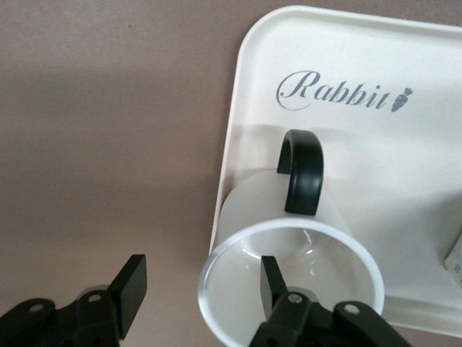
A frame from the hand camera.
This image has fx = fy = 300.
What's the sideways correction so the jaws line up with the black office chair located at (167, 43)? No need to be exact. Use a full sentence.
I'd need a view that shows the black office chair, and this one doesn't.
alignment move for the black loop handle located at (302, 172)? No need to be exact. Use a full sentence.
Move 5 centimeters to the right and 6 centimeters up to align with the black loop handle located at (302, 172).
